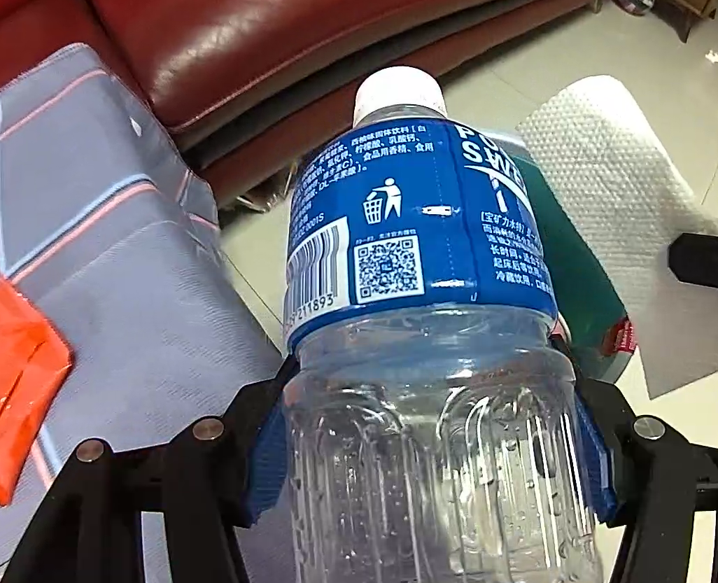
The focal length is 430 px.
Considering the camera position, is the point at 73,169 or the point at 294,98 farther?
the point at 294,98

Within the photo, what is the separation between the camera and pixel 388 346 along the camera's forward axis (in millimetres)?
75

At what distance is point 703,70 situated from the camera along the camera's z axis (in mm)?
1047

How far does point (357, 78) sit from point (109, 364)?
0.58 meters

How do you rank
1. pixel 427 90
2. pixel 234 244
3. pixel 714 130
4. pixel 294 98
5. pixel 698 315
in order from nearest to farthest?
pixel 427 90
pixel 698 315
pixel 294 98
pixel 234 244
pixel 714 130

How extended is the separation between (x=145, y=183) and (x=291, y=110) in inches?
15.70

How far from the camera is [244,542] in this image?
0.16 meters

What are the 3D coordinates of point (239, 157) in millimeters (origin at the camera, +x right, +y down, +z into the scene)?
(-177, -187, 585)

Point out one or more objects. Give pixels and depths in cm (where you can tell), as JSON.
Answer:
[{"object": "grey plaid cloth", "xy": [108, 241], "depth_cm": 21.7}, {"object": "towel", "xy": [618, 206], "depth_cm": 14.5}, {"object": "orange-red wrapper", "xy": [6, 381]}, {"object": "empty clear bottle", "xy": [430, 360]}]

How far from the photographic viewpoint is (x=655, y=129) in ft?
2.93

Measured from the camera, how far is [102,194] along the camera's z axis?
0.759ft

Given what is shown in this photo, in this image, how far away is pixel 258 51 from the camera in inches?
17.67

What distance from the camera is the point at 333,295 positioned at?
0.270 feet

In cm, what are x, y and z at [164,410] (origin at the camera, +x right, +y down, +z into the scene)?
(-9.2, 5.7, 18.2)

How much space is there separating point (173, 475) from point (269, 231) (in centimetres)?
73.1

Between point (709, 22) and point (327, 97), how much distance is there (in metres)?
2.05

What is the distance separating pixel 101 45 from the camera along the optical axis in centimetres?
42.0

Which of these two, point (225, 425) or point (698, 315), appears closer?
point (225, 425)
